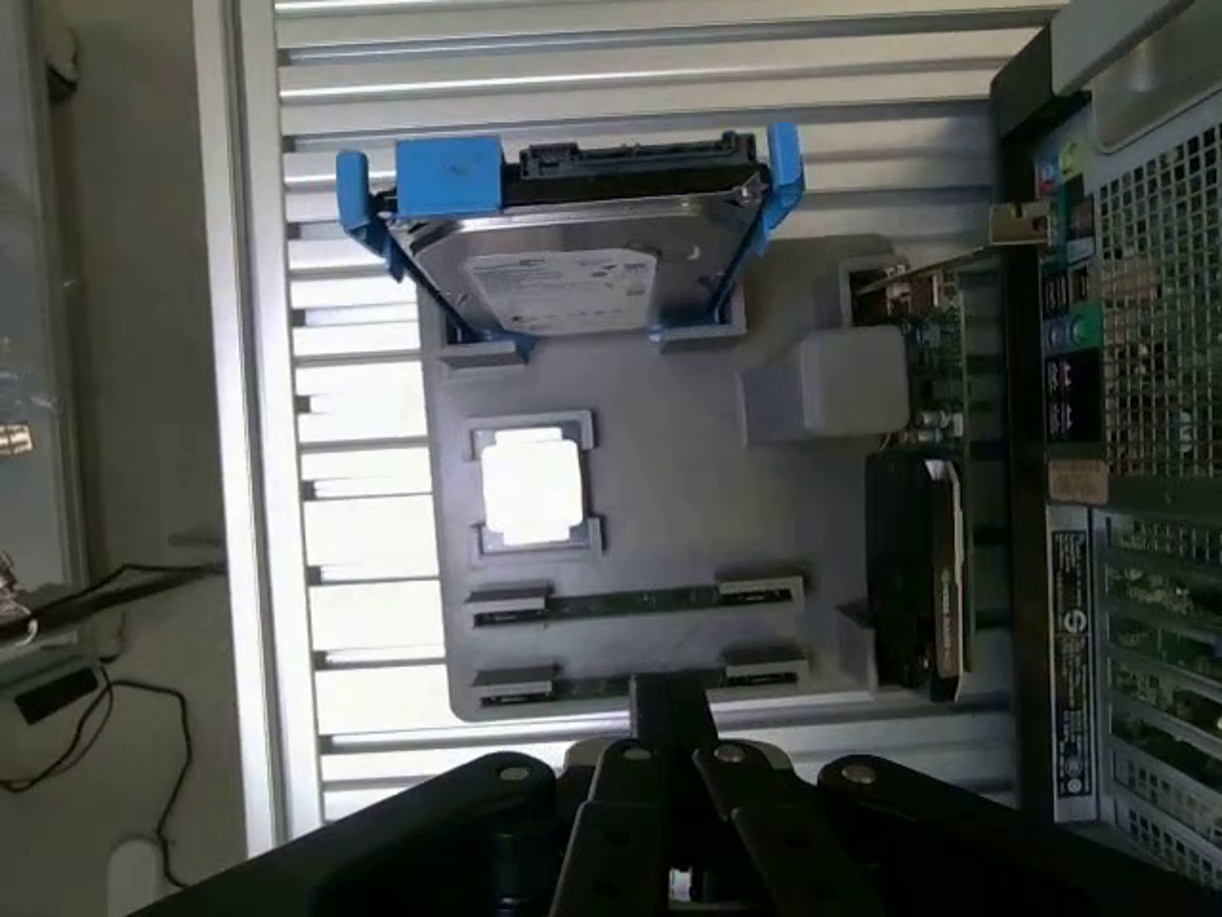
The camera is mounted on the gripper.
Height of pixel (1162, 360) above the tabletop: 0.09 m
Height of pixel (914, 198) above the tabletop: 0.00 m
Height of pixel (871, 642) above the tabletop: 0.04 m
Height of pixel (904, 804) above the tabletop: 0.26 m
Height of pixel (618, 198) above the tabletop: 0.16 m
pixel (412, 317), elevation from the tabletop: 0.00 m
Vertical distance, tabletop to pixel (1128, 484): 0.07 m
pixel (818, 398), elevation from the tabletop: 0.15 m
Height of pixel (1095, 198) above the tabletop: 0.06 m
